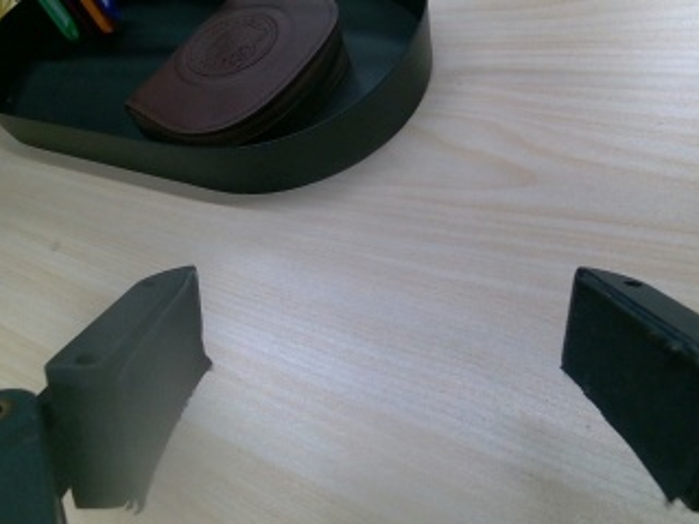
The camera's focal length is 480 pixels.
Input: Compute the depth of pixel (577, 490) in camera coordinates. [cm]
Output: about 13.1 cm
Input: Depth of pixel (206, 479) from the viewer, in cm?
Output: about 15.5 cm
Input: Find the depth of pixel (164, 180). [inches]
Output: about 9.3 in
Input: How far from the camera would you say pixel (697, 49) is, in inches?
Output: about 7.8 in
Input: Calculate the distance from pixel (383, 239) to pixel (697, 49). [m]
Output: about 0.154 m
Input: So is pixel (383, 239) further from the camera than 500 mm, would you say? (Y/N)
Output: N
